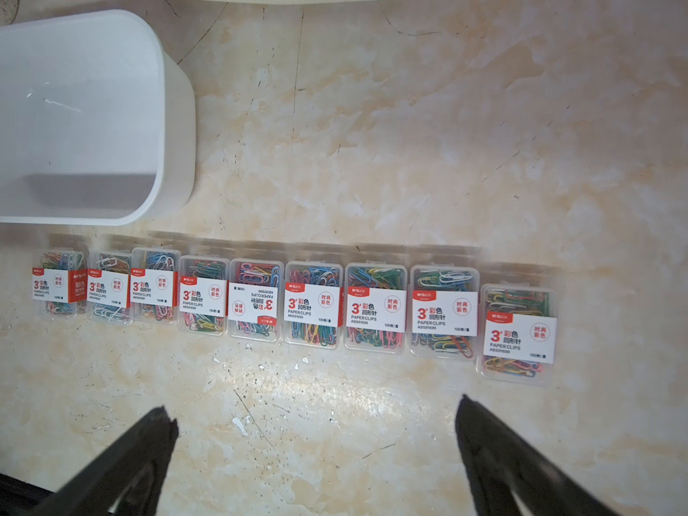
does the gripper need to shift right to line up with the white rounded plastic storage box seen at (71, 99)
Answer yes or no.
no

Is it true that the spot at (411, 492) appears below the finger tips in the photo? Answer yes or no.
yes

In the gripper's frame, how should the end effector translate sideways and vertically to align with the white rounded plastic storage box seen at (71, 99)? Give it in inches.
10.8 in to the left; 3.4 in up

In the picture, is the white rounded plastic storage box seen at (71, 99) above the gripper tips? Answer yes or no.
yes

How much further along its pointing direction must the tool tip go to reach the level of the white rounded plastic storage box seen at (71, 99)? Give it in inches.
around 11.8 in

